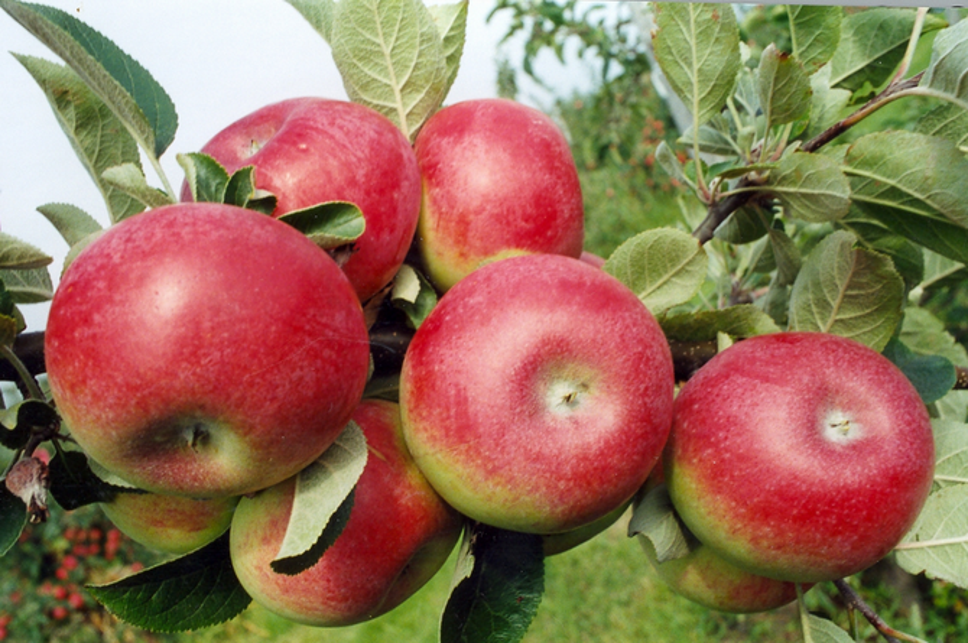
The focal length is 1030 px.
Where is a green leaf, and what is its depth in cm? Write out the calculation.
Position in the image: (88, 129)
Endpoints: (39, 58), (139, 211)
Size in pixels = sqrt((139 - 39)^2 + (211 - 58)^2) = 183 px
Actual size: about 5.2 cm
Distance from the camera = focal length * actual size / size in pixels = 1030 * 5.2 / 183 = 29.3 cm
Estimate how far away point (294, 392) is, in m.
0.240
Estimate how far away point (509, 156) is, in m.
0.306
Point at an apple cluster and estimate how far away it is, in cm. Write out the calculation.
Position in the image: (471, 395)
Endpoints: (59, 294), (926, 474)
Size in pixels = sqrt((926 - 59)^2 + (474 - 294)^2) = 885 px
Actual size: about 23.6 cm
Distance from the camera = focal length * actual size / size in pixels = 1030 * 23.6 / 885 = 27.5 cm
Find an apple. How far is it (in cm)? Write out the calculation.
Position in the image: (204, 351)
Endpoints: (45, 343), (369, 357)
Size in pixels = sqrt((369 - 45)^2 + (357 - 343)^2) = 324 px
Actual size: about 7.5 cm
Distance from the camera = focal length * actual size / size in pixels = 1030 * 7.5 / 324 = 23.8 cm
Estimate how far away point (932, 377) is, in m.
0.359
